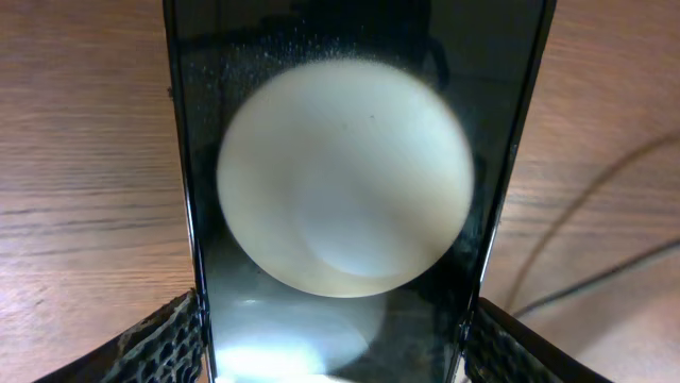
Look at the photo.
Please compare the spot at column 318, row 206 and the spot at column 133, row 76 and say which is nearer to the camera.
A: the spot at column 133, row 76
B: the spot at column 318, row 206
B
